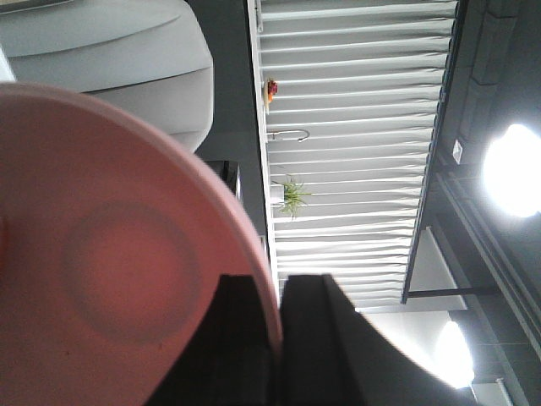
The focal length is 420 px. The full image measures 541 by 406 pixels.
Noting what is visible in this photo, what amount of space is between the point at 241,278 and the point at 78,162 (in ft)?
0.243

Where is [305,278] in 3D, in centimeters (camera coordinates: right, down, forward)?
(1.1, 2.4, 11.7)

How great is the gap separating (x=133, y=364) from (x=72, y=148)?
86 mm

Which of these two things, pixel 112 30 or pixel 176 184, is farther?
pixel 112 30

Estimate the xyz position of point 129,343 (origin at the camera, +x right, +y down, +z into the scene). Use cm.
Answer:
(-5.5, 6.0, 16.6)

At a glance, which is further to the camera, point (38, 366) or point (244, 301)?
point (38, 366)

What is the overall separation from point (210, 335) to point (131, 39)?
950 millimetres

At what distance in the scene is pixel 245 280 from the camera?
0.113 metres

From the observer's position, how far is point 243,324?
0.095m

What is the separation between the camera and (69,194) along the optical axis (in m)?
0.155

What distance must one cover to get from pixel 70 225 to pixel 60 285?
25 millimetres

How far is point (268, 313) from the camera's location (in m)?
0.098

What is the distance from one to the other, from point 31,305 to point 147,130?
101 mm

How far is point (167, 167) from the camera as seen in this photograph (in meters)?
0.137

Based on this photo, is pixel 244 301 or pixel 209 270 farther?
pixel 209 270

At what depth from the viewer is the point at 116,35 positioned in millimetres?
895

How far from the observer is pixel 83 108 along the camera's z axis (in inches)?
4.75

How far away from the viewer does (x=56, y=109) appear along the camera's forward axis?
0.125 m

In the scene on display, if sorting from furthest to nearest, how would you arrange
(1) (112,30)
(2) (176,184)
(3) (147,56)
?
(3) (147,56)
(1) (112,30)
(2) (176,184)

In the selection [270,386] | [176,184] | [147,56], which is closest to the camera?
[270,386]

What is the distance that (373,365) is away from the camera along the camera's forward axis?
7.9 cm

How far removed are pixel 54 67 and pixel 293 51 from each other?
304.1 cm

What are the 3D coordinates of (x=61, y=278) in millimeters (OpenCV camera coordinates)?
(-82, 34, 166)
